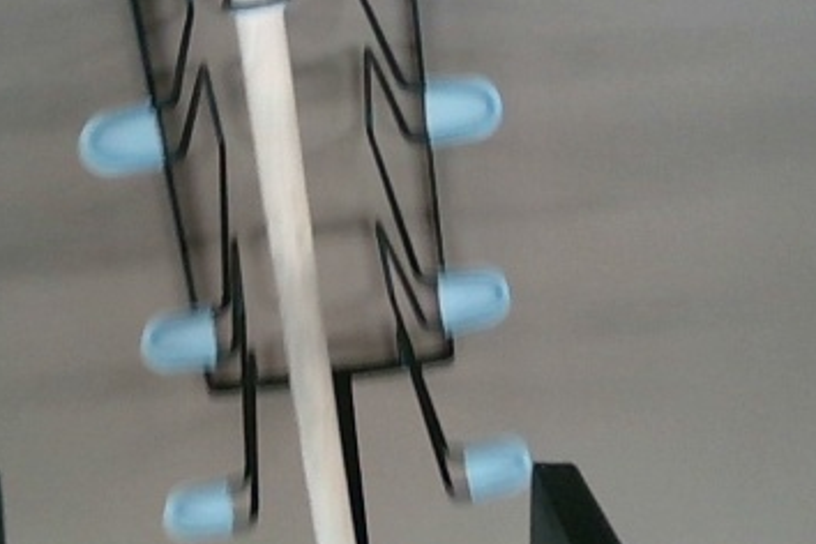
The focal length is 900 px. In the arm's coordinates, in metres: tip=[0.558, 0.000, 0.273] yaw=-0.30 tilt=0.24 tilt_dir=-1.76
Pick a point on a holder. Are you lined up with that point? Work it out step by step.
Holder: at (286, 183)
Going straight down, the gripper lands at: (282, 233)
Gap right in the picture ≈ 0.002 m
Gap up in the picture ≈ 0.016 m
Picture right, in the arm's axes = (cos(yaw), sin(yaw)) = (cos(-0.30), sin(-0.30)) = (0.955, -0.296)
Picture up, in the arm's axes = (-sin(yaw), cos(yaw)) = (0.296, 0.955)
Move = gap right × picture right + gap up × picture up = 0.002 × (0.955, -0.296) + 0.016 × (0.296, 0.955) = (0.007, 0.015) m
New position = tip + move = (0.558, 0.000) + (0.007, 0.015) = (0.565, 0.015) m
Distance to move = √(0.007² + 0.015²) = 0.017 m
Lined up (within 0.02 m)? 0.017 < 0.02, so yes
